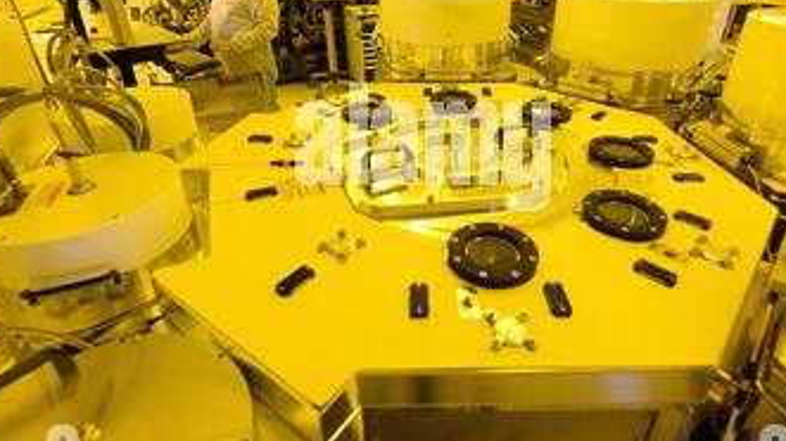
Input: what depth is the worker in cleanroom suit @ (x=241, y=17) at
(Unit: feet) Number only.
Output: 13.1
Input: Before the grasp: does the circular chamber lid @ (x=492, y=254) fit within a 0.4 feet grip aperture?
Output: No
